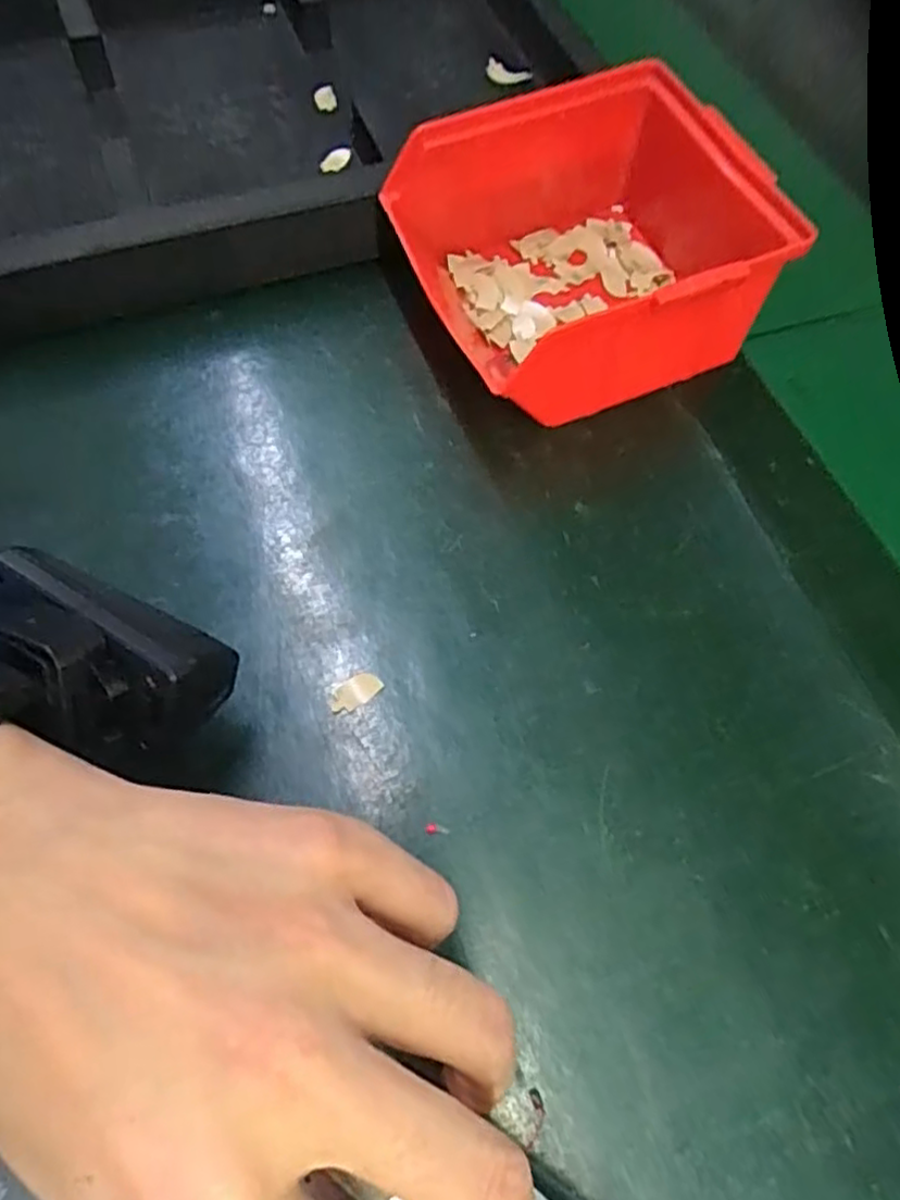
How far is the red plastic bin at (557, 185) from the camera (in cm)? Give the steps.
Edge pixels: (443, 325), (771, 168)
True size ≈ 15.2 cm
Size in the image = √((771 − 443)² + (325 − 168)²) = 364 px
Focal length ≈ 710 px
Depth = focal length × true size / size in the image = 710 × 15.2 / 364 = 29.6 cm
